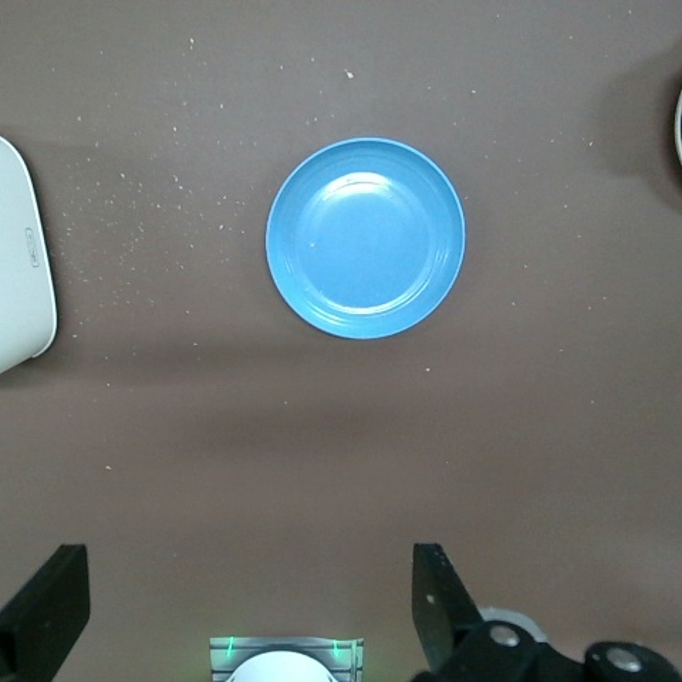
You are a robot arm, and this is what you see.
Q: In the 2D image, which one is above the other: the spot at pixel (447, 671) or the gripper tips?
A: In the 2D image, the gripper tips are above the spot at pixel (447, 671).
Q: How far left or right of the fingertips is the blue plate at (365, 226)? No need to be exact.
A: 9 cm to the right, roughly.
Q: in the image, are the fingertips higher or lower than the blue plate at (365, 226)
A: The fingertips are lower in the image.
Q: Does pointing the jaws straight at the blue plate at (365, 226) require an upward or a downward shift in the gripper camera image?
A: Camera frame says up.
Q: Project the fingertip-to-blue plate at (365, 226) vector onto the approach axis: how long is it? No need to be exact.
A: The blue plate at (365, 226) is 41 cm ahead.
